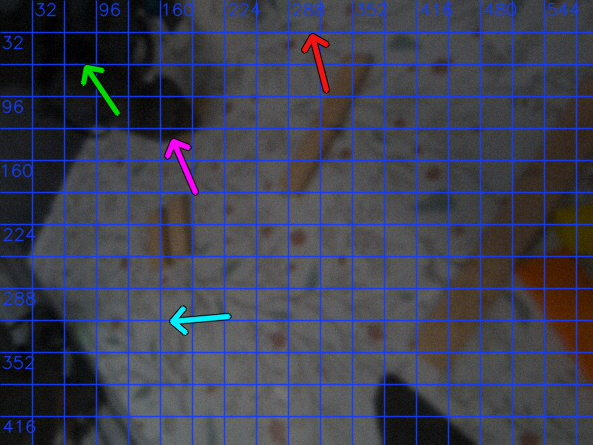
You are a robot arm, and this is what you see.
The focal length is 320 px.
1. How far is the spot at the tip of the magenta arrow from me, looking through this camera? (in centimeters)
42.7 centimetres.
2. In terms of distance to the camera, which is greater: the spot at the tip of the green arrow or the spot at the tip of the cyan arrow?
The spot at the tip of the cyan arrow.
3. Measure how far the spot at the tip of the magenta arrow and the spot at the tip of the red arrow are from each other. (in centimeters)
21.9 centimetres.
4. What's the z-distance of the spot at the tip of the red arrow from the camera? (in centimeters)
40.0 centimetres.
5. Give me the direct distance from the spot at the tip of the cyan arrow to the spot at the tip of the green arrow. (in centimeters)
27.3 centimetres.
